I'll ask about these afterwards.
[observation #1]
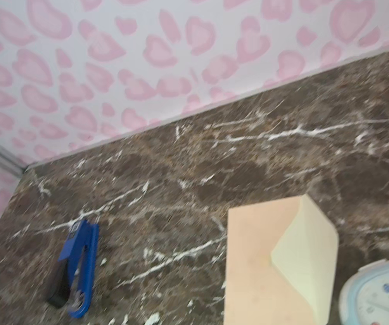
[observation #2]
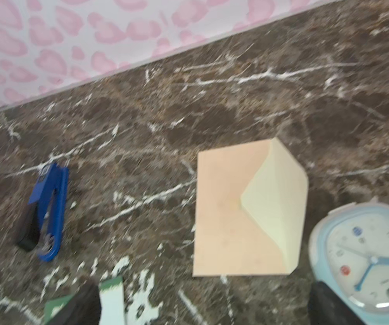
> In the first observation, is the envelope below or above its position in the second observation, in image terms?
Below.
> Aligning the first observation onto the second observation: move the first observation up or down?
Up.
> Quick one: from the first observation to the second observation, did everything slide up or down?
Up.
